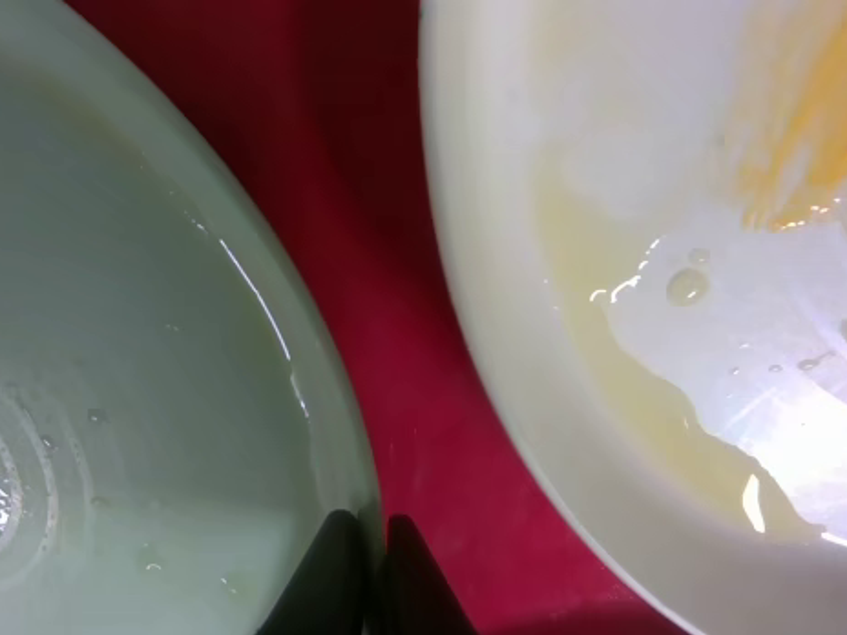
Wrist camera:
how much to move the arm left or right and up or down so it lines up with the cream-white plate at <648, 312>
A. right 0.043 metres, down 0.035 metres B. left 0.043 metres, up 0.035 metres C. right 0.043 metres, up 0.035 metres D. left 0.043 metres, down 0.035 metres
C.

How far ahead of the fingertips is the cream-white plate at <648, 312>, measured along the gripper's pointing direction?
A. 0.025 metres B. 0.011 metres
B.

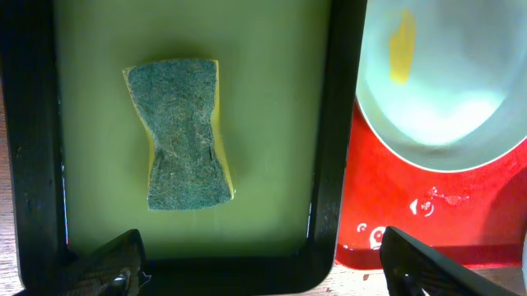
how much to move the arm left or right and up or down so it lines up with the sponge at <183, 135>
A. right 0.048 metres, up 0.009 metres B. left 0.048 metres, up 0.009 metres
B.

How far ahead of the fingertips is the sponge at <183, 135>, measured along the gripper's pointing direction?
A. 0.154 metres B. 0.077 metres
B.

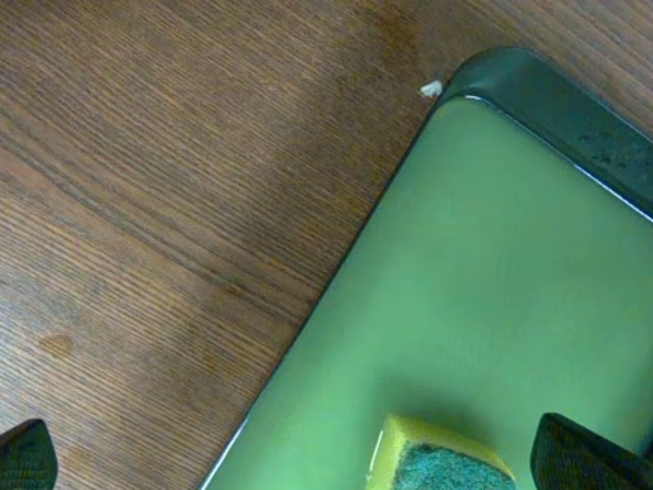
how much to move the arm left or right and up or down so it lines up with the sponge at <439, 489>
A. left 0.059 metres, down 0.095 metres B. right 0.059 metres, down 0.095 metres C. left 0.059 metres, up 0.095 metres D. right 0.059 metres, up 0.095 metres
B.

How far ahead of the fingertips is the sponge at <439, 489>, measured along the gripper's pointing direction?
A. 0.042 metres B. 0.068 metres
B.

